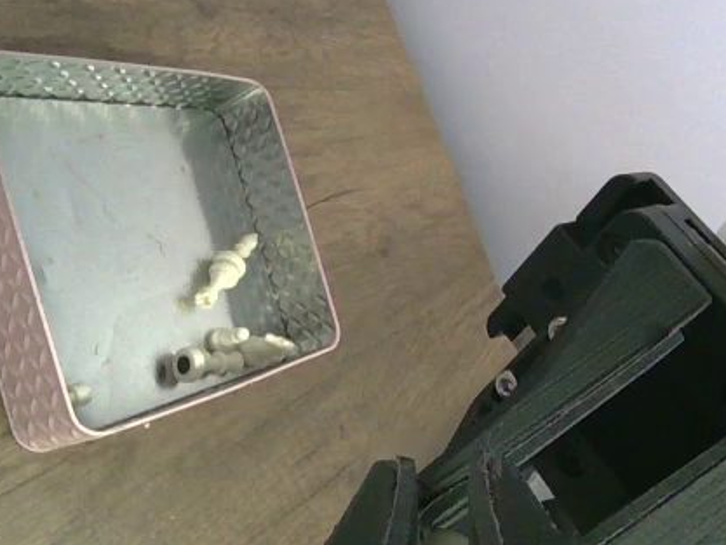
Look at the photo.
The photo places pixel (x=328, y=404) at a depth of 46.7 centimetres.
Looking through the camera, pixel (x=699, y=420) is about 13.7 centimetres away.
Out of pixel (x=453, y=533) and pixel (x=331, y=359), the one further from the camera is pixel (x=331, y=359).
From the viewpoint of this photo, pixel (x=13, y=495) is 31.2 centimetres away.
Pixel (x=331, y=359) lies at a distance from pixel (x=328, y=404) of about 3.2 centimetres.
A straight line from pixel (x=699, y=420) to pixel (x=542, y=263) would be 5.2 centimetres long.
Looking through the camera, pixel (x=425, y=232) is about 61.5 centimetres away.
